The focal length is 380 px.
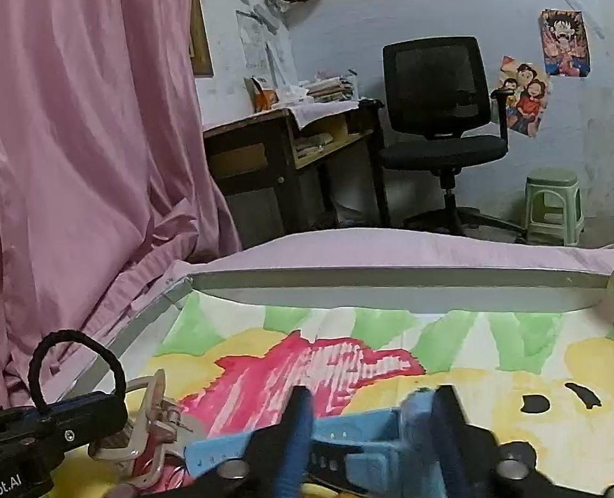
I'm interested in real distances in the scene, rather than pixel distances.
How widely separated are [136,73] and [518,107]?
1654 millimetres

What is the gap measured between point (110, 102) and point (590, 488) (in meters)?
0.897

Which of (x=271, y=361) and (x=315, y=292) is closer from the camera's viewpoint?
(x=271, y=361)

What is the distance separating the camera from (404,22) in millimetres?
1625

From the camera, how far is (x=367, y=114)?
1.490 m

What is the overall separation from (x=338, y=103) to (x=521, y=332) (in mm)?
1179

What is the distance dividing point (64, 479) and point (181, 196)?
0.783m

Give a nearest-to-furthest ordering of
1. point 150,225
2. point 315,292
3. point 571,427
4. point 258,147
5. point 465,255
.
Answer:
1. point 571,427
2. point 315,292
3. point 465,255
4. point 150,225
5. point 258,147

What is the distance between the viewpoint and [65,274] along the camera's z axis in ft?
1.965

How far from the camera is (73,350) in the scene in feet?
1.846

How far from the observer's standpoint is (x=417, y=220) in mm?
1834

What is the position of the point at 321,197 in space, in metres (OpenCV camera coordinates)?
(0.077, -0.281, 2.061)

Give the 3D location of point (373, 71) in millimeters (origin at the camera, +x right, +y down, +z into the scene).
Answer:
(299, -903, 1772)

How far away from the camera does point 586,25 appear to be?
1276mm

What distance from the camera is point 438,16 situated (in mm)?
1556

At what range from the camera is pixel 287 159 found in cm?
88.8

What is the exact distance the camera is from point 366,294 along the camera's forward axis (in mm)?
277

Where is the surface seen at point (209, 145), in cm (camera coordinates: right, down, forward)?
(-24.7, -26.0, 91.3)

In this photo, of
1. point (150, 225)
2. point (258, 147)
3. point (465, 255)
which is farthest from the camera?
point (258, 147)

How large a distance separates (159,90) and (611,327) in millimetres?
906

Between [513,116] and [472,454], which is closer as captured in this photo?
[472,454]

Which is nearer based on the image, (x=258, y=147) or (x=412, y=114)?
(x=258, y=147)

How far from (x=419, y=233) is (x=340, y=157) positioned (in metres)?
1.622
